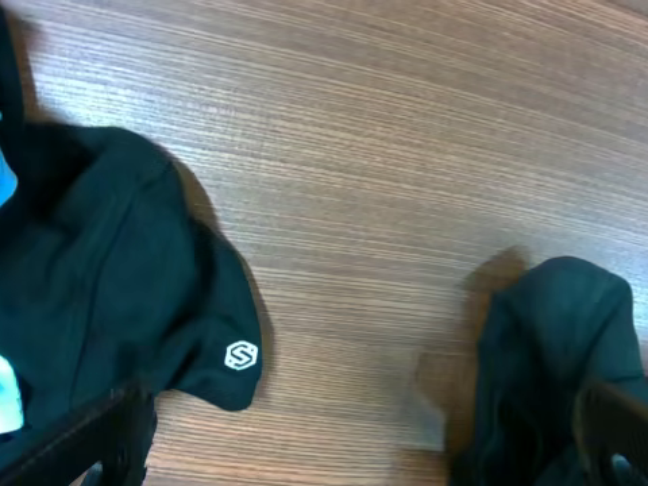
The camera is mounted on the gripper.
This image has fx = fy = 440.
If the gripper moves right in the camera's view, relative to the logo @ <242, 353> is it heading toward it or away from it? Answer: away from it
If someone looks at this photo as it is, which side, left or right, should they search for the dark fabric @ <101, 292>? Answer: left
